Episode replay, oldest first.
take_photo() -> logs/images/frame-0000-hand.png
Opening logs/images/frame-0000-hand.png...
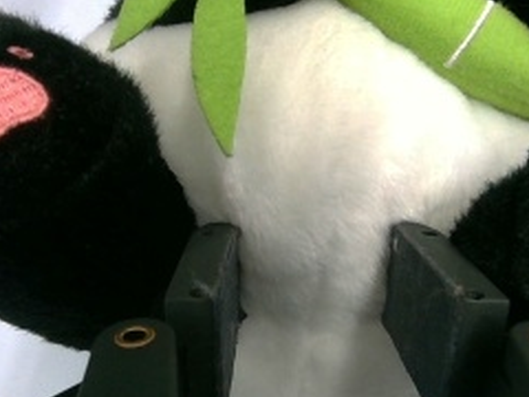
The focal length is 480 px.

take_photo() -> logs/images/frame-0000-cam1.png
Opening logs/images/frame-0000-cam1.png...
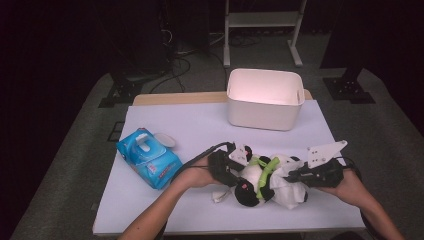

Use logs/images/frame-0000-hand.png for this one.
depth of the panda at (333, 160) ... 9cm
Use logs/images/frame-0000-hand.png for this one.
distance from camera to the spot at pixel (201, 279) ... 7cm
